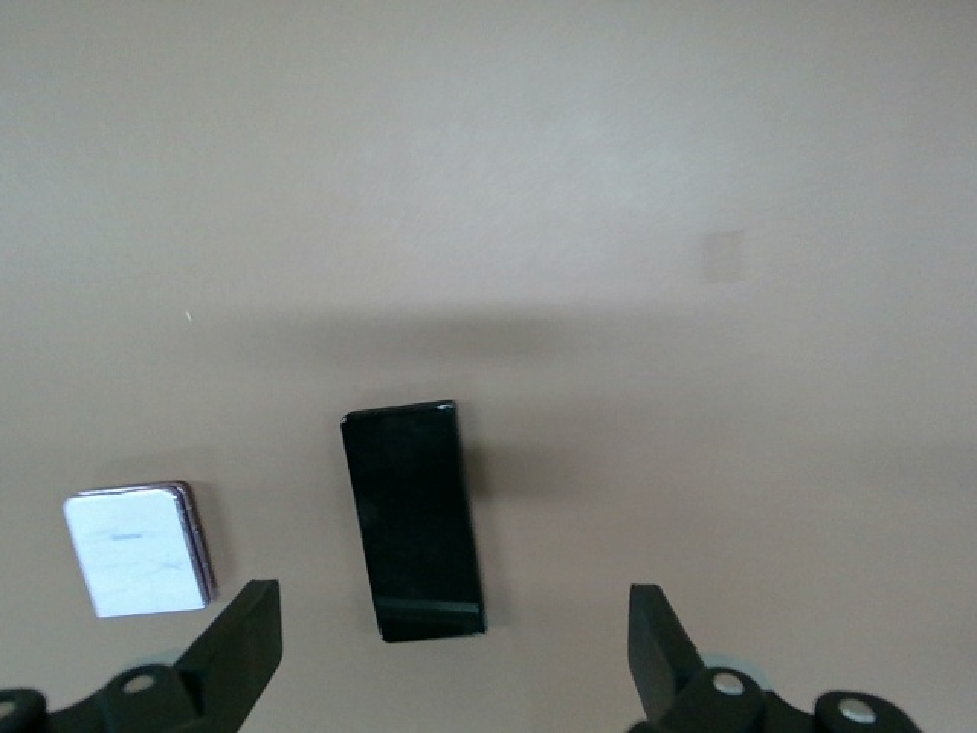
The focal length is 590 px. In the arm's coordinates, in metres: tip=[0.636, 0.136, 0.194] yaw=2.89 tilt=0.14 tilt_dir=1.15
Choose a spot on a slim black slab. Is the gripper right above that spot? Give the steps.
Slim black slab: pixel (409, 521)
Going straight down, the gripper lands at: (484, 398)
Offset right in the image: about -0.048 m
Offset up in the image: about -0.077 m
Image right, in the arm's axes = (cos(yaw), sin(yaw)) = (cos(2.89), sin(2.89)) = (-0.969, 0.249)
Image up, in the arm's axes = (-sin(yaw), cos(yaw)) = (-0.249, -0.969)
Move = offset right * image right + offset up * image up = -0.048 * (-0.969, 0.249) + (-0.077) * (-0.249, -0.969) = (0.066, 0.063) m
Target = tip + move = (0.636, 0.136) + (0.066, 0.063) = (0.702, 0.199) m
Distance to move = sqrt(0.066^2 + 0.063^2) = 0.091 m
Lined up (within 0.02 m)? 0.091 >= 0.02, so no
